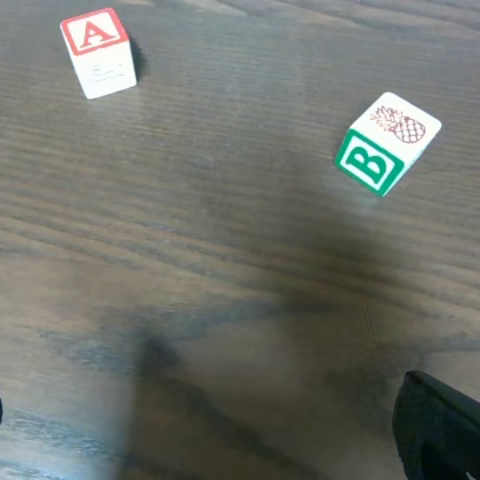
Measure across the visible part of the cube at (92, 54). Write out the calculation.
True size ~ 3.1 cm
Opposite edges: (72, 61), (129, 43)
Size in pixels = sqrt((129 - 72)**2 + (61 - 43)**2) = 60 px
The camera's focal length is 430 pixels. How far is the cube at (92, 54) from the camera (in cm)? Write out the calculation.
Distance = focal length * true size / size in pixels = 430 * 3.1 / 60 = 22.2 cm
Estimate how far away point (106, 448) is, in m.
0.168
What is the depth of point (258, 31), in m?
0.266
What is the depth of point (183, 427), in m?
0.170
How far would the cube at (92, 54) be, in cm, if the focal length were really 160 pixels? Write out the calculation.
Distance = focal length * true size / size in pixels = 160 * 3.1 / 60 = 8.3 cm
